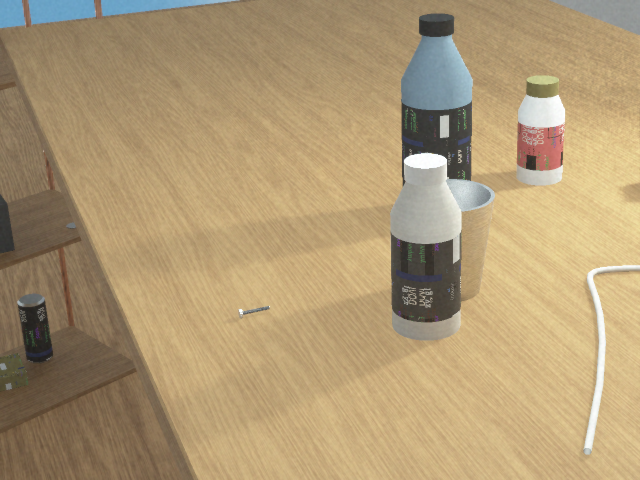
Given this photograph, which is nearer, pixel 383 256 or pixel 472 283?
pixel 472 283

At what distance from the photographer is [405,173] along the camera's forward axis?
0.823 m

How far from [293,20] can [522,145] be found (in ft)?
2.417

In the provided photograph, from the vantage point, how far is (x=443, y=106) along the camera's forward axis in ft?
3.278

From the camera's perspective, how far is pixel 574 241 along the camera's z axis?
1001 mm

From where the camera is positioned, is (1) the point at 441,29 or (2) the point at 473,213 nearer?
(2) the point at 473,213

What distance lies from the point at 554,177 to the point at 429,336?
0.331 meters

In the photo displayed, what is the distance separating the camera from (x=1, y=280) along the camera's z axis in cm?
273.3

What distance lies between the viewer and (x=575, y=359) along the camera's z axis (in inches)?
32.29

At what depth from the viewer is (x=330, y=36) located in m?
1.674

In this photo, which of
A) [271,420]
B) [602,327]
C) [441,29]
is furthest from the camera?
[441,29]

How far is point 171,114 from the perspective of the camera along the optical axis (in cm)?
137.1

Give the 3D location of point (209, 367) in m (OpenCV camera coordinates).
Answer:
(-0.078, 0.090, 0.831)

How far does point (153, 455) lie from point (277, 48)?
806 mm

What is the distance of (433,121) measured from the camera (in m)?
1.005

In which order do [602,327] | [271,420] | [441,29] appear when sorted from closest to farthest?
[271,420]
[602,327]
[441,29]

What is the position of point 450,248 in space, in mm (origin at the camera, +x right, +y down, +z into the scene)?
(92, 6, 829)

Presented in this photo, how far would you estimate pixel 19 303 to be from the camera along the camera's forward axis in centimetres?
230.2

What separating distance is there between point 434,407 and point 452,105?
1.061 feet

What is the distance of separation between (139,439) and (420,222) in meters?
1.393

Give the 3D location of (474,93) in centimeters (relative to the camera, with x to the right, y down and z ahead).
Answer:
(18.4, -17.4, 139.8)

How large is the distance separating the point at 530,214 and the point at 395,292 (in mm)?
252

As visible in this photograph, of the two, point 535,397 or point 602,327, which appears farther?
point 602,327
